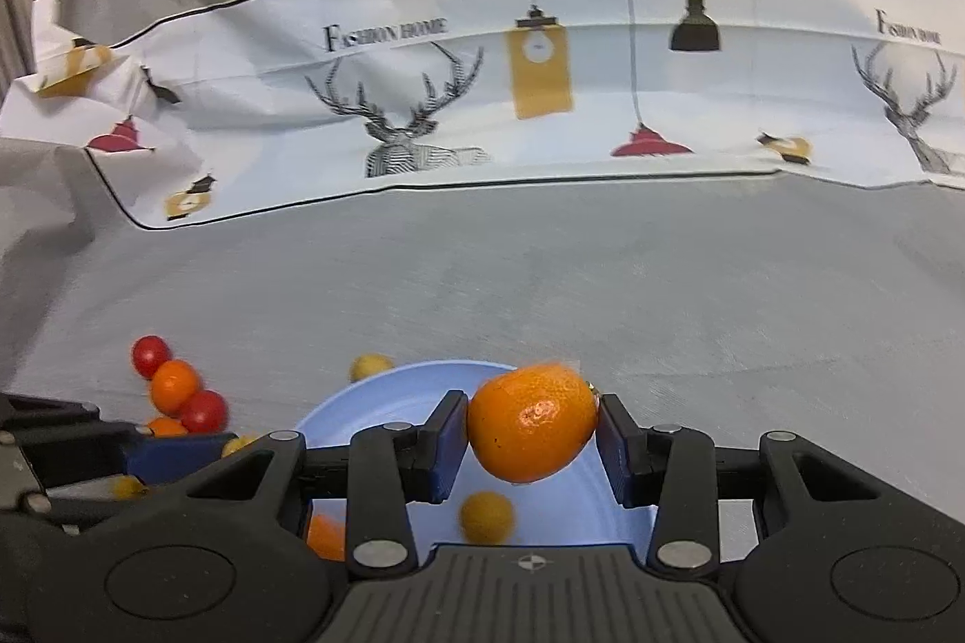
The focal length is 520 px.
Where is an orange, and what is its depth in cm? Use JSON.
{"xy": [532, 417], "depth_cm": 12.7}
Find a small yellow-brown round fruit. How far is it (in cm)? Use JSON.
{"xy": [487, 516], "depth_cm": 22.0}
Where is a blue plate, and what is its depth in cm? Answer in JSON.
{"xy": [571, 507], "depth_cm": 24.0}
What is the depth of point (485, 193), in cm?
43.9
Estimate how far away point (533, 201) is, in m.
0.429
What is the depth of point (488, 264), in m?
0.379
